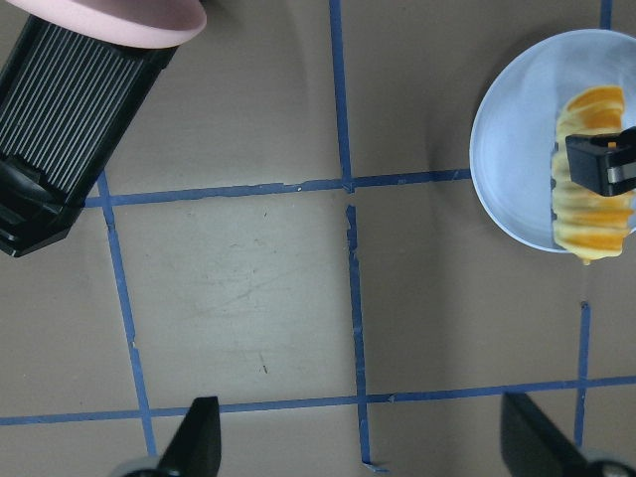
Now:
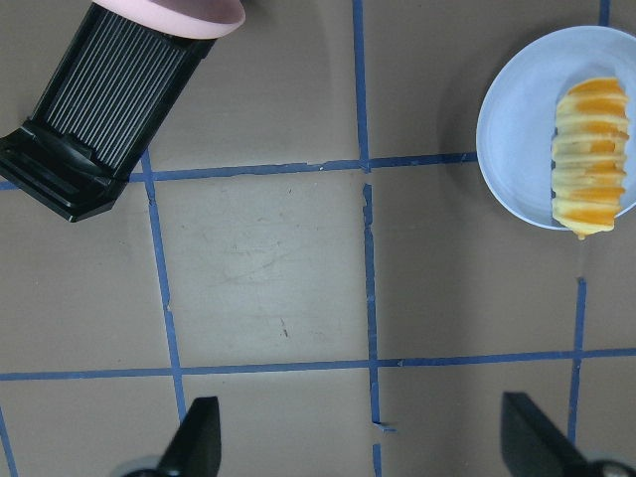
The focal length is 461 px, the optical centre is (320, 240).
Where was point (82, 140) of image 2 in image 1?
[30, 162]
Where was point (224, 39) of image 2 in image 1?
[185, 47]
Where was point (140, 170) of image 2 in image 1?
[97, 194]
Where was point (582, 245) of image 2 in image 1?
[587, 270]
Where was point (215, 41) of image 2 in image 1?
[175, 49]
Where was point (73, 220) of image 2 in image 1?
[16, 254]
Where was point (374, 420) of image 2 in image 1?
[364, 460]
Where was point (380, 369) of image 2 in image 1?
[369, 405]
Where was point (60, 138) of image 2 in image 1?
[3, 160]
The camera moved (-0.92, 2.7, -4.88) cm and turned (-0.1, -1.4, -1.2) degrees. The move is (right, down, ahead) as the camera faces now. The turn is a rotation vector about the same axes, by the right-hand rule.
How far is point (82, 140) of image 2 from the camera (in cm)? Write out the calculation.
In image 1: (30, 162)
Lens distortion: small
Without the rotation = (30, 162) rotated by (0.1, 1.4, 1.2) degrees = (47, 156)
Shift in x = 47 - 82 = -35 px
Pixels from centre = 47 - 320 = -273 px
Depth = (focal length * move right - pixels from centre * move ahead) / shift = (461 * (-0.92) - (-273) * (-4.88)) / (-35) = (-424.12 - 1332.24) / (-35) = -1756.36 / (-35) = 50.2 cm
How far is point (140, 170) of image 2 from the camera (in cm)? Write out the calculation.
In image 1: (97, 194)
Lens distortion: small
Without the rotation = (97, 194) rotated by (0.1, 1.4, 1.2) degrees = (112, 189)
Shift in x = 112 - 140 = -28 px
Pixels from centre = 112 - 320 = -208 px
Depth = (focal length * move right - pixels from centre * move ahead) / shift = (461 * (-0.92) - (-208) * (-4.88)) / (-28) = (-424.12 - 1015.04) / (-28) = -1439.16 / (-28) = 51.4 cm
